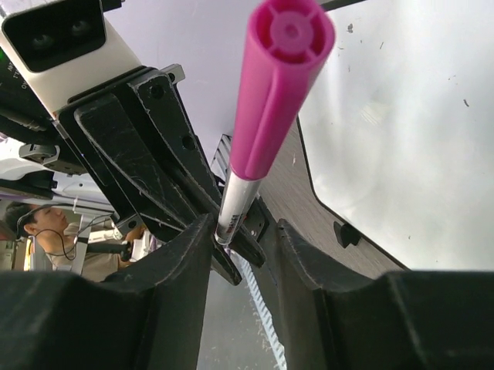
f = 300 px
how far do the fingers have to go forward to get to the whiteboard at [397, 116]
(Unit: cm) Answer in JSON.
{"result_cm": 7.3}
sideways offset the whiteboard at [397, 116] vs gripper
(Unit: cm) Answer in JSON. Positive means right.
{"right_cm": 9.6}
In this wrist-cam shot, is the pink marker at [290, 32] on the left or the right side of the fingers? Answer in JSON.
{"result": "right"}
